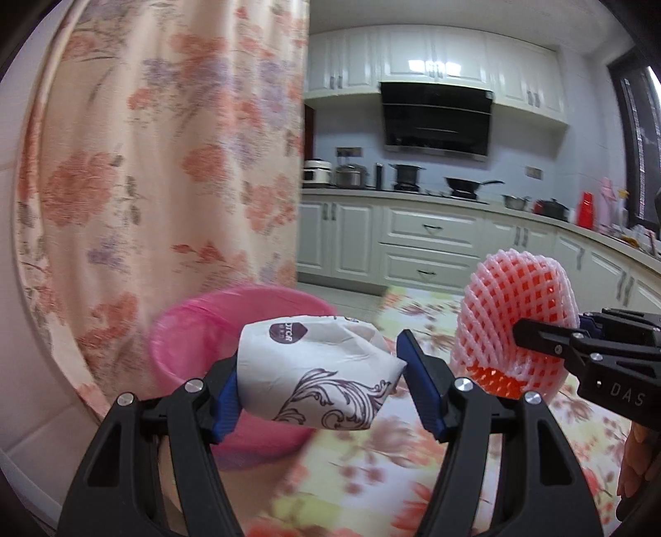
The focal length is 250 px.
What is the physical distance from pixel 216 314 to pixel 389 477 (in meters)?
0.319

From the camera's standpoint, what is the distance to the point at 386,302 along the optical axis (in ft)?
1.703

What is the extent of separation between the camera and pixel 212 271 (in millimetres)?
428

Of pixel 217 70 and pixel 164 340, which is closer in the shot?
pixel 164 340

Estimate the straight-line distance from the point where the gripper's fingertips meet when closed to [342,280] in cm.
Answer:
189.9

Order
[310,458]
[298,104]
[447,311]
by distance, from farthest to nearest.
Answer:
[298,104] → [447,311] → [310,458]

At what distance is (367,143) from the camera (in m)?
2.118

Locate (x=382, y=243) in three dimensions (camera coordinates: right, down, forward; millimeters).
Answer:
(380, -205, 1799)

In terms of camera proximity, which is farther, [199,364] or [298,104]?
[298,104]

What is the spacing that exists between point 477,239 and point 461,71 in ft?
4.424

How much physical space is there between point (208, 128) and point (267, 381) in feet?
1.386

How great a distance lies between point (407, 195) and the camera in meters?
1.607

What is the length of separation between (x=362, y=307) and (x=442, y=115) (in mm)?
1631

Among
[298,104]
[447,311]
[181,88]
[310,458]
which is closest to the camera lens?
[310,458]

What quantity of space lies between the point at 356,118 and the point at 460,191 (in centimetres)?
118.3

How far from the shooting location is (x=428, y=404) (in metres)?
0.074

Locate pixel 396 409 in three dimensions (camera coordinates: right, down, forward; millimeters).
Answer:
(78, 159, 257)

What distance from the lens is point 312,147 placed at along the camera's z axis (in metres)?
2.306

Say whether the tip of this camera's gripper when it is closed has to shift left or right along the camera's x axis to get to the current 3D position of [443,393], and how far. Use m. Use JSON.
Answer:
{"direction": "right", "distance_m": 0.038}

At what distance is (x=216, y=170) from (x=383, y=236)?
1.517 m

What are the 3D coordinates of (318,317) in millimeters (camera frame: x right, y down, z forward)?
(-4, 19, 103)

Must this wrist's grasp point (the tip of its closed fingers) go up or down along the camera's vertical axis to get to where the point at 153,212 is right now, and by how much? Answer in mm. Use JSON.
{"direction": "up", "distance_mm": 127}

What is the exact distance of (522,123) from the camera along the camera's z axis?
143.9 centimetres

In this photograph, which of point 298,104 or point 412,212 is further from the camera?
point 412,212

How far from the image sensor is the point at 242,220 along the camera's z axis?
18.82 inches

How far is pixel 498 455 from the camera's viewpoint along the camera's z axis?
6.68 inches

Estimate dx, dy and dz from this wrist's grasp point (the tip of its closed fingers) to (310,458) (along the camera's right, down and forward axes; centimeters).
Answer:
(-1.7, 14.4, 6.7)
